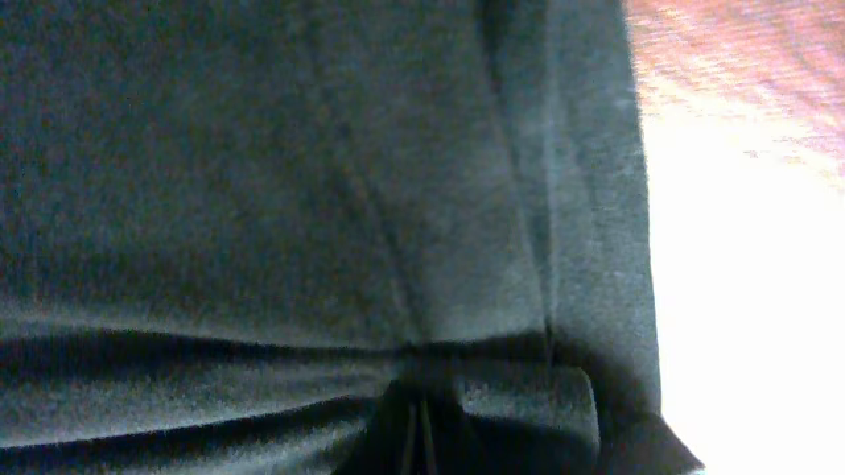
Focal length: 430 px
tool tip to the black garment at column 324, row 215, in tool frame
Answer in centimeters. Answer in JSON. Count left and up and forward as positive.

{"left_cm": 2.2, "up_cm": 3.4, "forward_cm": 2.1}

